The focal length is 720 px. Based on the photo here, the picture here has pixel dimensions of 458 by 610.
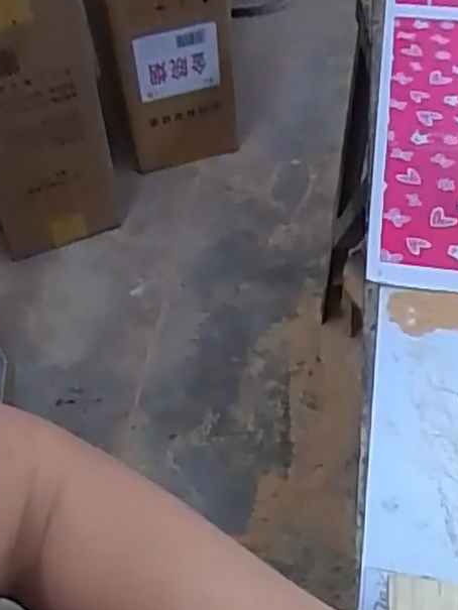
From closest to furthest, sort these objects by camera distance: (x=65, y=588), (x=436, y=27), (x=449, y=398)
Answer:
1. (x=65, y=588)
2. (x=449, y=398)
3. (x=436, y=27)

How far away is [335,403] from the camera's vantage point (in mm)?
1268

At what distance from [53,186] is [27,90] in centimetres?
24.6

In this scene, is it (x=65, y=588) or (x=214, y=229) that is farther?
(x=214, y=229)

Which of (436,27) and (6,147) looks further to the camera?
(6,147)

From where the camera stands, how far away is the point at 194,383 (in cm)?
133.3

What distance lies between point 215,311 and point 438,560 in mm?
1070

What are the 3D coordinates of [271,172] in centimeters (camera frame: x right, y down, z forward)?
(10.1, -31.4, 171.5)

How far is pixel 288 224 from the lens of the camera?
5.216 ft

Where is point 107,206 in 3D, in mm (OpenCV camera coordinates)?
(-262, -213, 1552)

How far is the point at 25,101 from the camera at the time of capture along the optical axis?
1.32m

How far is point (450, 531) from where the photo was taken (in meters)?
0.41

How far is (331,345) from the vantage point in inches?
52.69

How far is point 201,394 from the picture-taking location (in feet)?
4.32

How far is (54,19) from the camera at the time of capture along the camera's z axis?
1.26 metres

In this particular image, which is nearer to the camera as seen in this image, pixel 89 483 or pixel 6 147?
pixel 89 483

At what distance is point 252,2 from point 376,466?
79.12 inches

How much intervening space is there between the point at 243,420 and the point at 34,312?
52.7 cm

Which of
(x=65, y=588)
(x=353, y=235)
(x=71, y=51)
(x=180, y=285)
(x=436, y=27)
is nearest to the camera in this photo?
(x=65, y=588)

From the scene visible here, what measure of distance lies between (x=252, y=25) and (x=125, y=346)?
3.855 ft

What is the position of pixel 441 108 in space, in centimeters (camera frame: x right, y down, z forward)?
(19.8, -18.4, 67.5)

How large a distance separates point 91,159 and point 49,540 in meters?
1.27

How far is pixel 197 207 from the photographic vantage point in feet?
5.34
